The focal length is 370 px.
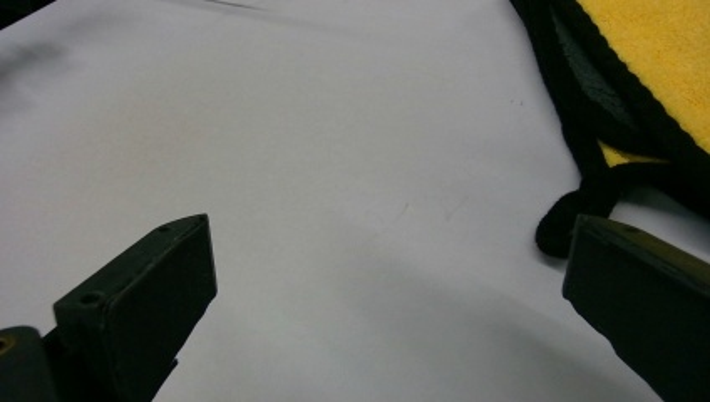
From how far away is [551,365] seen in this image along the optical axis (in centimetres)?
11.1

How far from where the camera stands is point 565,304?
120 mm

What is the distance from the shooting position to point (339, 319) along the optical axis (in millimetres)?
136

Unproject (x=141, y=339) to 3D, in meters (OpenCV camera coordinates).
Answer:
(-0.038, 0.025, 0.064)

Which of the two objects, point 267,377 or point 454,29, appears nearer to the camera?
point 267,377

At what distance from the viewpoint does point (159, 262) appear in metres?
0.070

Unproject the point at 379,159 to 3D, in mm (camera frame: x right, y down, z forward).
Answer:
(12, -20, 179)

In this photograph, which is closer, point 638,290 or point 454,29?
point 638,290

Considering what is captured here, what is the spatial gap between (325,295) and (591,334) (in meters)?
0.091

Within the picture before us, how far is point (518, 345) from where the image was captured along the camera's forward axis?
11.6 centimetres

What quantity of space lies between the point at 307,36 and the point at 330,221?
0.171 metres

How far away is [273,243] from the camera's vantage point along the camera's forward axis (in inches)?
6.48

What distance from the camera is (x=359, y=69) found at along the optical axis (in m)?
0.229

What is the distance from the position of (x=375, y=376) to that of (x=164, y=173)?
0.554 ft

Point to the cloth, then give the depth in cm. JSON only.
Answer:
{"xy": [662, 57], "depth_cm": 16.6}

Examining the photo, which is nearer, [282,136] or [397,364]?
[397,364]

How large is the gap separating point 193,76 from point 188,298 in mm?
246

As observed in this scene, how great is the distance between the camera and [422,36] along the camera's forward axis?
0.766ft
